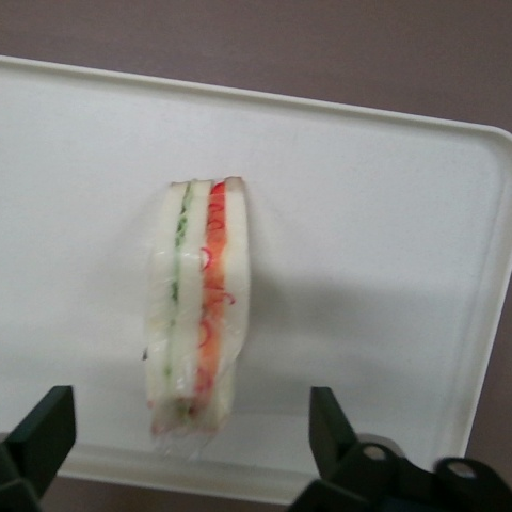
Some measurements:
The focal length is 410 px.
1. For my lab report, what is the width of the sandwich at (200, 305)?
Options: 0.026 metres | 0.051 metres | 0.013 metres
0.051 metres
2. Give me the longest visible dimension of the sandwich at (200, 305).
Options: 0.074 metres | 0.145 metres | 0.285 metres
0.145 metres
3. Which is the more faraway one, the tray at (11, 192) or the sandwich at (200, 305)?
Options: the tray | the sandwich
the tray
